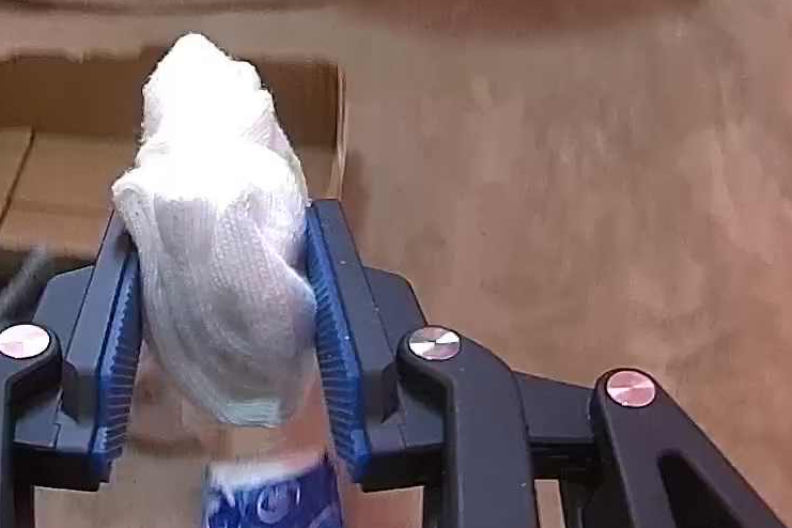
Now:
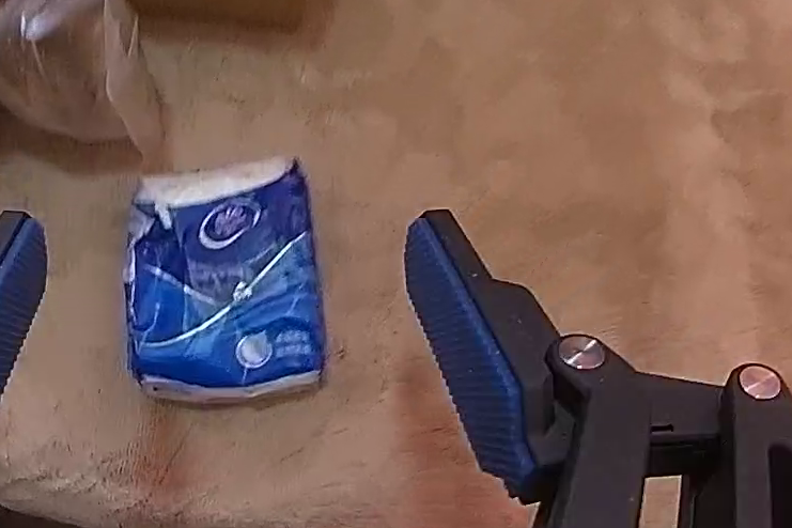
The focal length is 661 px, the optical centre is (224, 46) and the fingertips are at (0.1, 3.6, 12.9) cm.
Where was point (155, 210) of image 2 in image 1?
[222, 493]
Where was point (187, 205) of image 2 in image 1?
[246, 488]
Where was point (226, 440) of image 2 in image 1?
out of view
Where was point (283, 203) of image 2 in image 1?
[317, 485]
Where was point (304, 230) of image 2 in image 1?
[333, 501]
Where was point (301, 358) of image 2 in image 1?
out of view
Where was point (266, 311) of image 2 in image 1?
out of view
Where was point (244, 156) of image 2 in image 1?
[286, 446]
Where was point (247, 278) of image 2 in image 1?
out of view
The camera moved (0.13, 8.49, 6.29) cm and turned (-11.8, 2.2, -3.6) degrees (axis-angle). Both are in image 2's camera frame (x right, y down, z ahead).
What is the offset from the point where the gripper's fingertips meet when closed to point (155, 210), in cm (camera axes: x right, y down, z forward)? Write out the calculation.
Match in image 1: (222, 493)
Lens distortion: too large to triangulate
Depth ≈ 20.5 cm
Right of the camera = (x - centre x) * depth / focal length = (155 - 224) * 20.5 / 661 = -2.1 cm
Down from the camera = (y - centre y) * depth / focal length = (210 - 46) * 20.5 / 661 = 5.1 cm
Offset = (right, down, depth) - fingertips = (-2.1, 5.1, 20.5) - (0.1, 3.6, 12.9) = (-2.2, 1.5, 7.6) cm
Is that point where the fingertips would close? no
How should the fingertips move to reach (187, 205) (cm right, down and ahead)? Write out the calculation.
Match in image 1: (246, 488)
Lens distortion: too large to triangulate
Depth ≈ 20.3 cm
Right of the camera = (x - centre x) * depth / focal length = (187 - 224) * 20.3 / 661 = -1.1 cm
Down from the camera = (y - centre y) * depth / focal length = (205 - 46) * 20.3 / 661 = 4.9 cm
Offset = (right, down, depth) - fingertips = (-1.1, 4.9, 20.3) - (0.1, 3.6, 12.9) = (-1.2, 1.3, 7.4) cm
Is that point where the fingertips would close? no
